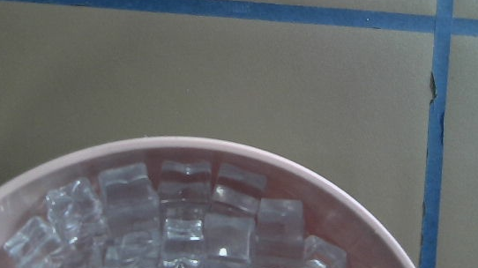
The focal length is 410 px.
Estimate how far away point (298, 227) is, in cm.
18.7
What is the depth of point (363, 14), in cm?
24.0
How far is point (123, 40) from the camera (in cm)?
23.0
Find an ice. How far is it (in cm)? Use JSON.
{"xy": [280, 224], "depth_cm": 18.6}
